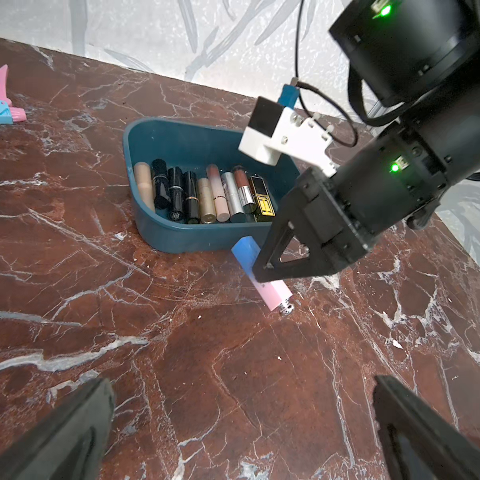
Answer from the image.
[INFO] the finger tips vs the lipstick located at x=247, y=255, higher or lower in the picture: lower
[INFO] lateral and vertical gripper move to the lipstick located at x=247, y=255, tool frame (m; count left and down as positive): (-0.01, 0.04)
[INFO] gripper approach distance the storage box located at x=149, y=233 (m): 0.19
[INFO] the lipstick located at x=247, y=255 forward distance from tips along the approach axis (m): 0.17
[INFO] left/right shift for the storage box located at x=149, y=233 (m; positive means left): 0.09
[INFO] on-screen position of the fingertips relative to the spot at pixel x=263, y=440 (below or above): above
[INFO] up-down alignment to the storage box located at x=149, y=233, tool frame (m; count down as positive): 0.03
